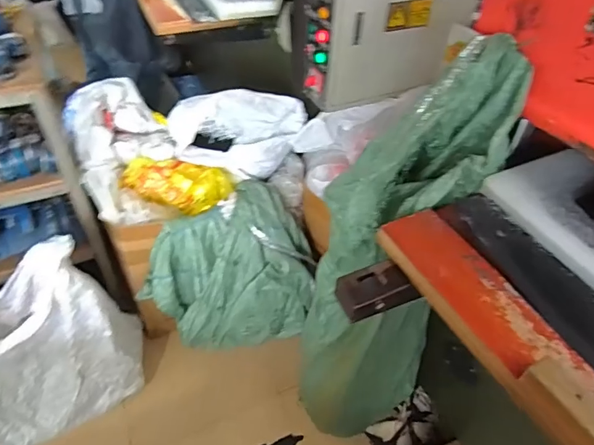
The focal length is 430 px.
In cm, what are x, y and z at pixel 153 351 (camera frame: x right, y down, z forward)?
(-54.1, 48.9, 166.8)

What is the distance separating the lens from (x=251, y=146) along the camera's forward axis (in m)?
1.389

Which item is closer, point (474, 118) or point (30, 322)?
point (474, 118)

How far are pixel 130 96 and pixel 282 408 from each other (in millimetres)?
1143

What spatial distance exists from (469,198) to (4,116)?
142.4 cm

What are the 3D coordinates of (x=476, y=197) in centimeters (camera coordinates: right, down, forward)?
(34.5, -4.8, 81.0)

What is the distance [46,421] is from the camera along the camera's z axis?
135.7 centimetres

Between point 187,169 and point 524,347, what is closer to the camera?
point 524,347

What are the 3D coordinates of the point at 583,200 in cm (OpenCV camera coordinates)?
(51.7, -4.1, 75.1)

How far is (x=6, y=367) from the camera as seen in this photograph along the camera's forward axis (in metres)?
1.306

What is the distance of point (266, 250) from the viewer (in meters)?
1.357

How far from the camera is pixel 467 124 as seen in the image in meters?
0.793

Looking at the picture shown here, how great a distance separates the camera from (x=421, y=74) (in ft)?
4.244

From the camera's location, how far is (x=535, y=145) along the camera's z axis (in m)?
0.876

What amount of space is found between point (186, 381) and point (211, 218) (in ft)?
1.821

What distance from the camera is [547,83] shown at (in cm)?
70.0

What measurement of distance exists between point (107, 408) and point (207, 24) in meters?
1.289

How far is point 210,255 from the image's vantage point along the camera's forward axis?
1359 millimetres

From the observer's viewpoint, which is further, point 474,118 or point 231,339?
point 231,339

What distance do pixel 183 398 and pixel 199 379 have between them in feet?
0.239

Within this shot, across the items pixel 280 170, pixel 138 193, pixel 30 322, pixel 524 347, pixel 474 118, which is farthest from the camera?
pixel 280 170

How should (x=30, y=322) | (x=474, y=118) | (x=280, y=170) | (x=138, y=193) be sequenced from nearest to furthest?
(x=474, y=118)
(x=30, y=322)
(x=138, y=193)
(x=280, y=170)

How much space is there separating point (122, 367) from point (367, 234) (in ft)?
3.384
